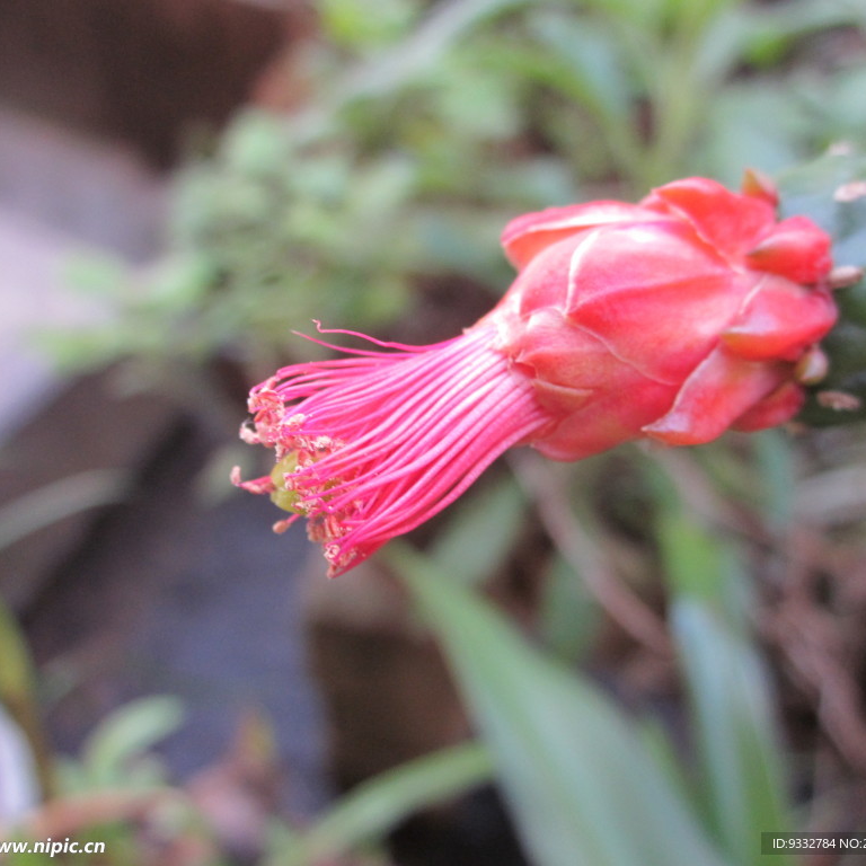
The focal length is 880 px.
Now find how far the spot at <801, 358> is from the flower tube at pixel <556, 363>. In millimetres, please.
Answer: 23 mm
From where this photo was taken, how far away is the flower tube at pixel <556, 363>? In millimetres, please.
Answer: 70 mm
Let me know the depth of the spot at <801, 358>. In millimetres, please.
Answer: 76 mm
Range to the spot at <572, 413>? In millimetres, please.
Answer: 72 mm
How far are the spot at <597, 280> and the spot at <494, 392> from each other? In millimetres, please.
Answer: 12 mm
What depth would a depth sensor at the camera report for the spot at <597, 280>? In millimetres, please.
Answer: 70 mm
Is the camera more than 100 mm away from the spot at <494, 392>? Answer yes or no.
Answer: no
